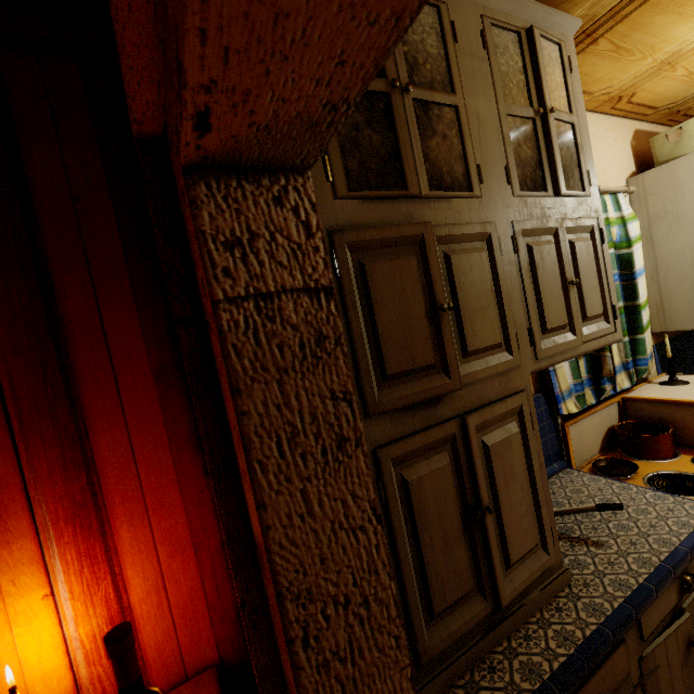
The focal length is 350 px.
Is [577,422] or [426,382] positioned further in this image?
[577,422]

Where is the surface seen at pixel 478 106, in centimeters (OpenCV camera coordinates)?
(43, -78, 112)

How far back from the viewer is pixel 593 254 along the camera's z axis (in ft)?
4.51

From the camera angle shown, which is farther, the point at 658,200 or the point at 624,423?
the point at 658,200

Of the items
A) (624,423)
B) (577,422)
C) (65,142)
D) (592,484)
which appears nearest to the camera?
(65,142)

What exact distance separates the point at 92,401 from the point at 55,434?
0.40ft

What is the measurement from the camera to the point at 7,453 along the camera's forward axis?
95 cm

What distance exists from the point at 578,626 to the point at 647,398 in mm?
1621

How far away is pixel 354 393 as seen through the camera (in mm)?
672

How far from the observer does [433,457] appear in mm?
976

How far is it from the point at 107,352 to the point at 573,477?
2.18 m

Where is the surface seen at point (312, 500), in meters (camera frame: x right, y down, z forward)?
(-0.06, 0.28, 0.62)

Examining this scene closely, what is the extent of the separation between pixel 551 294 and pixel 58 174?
63.9 inches

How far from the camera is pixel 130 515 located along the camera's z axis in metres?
1.07

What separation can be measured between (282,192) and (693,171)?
2897 mm

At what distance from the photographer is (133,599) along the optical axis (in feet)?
3.48

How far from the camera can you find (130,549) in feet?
3.49

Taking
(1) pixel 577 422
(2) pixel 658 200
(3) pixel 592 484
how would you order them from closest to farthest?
(3) pixel 592 484
(1) pixel 577 422
(2) pixel 658 200

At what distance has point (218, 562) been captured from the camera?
3.85 ft

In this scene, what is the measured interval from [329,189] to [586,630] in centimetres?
144

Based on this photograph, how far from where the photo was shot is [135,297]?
1102mm

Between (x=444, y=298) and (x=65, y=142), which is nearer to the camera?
(x=444, y=298)

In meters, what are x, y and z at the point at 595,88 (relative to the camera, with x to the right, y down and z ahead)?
(1.48, -1.54, 2.06)
